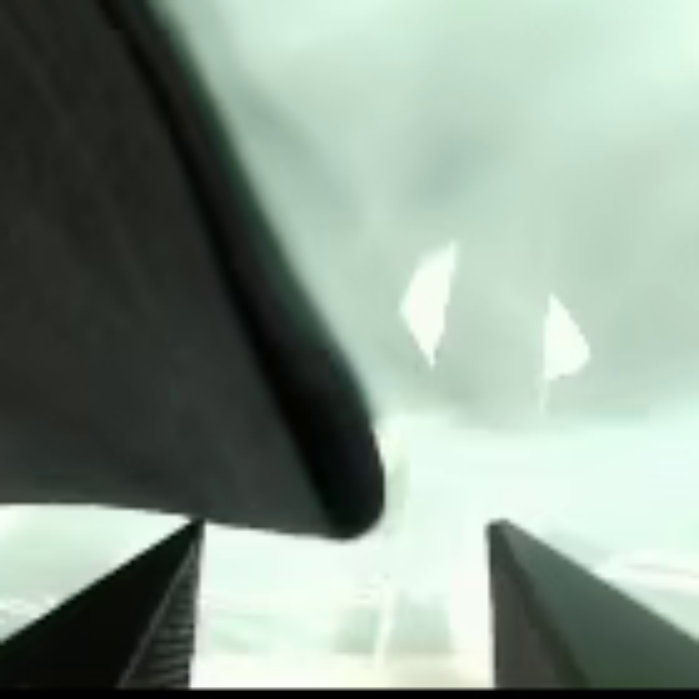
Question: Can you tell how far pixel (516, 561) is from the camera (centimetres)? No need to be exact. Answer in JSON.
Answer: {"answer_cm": 18}

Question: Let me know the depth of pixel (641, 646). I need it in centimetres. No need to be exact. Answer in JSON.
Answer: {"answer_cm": 14}

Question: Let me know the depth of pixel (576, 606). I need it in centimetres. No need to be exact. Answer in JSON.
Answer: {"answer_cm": 16}

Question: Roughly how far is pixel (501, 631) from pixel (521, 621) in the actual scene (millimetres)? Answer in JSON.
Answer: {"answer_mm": 15}

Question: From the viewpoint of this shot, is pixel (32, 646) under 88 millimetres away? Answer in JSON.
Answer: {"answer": false}

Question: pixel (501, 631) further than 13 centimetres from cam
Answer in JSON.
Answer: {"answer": true}

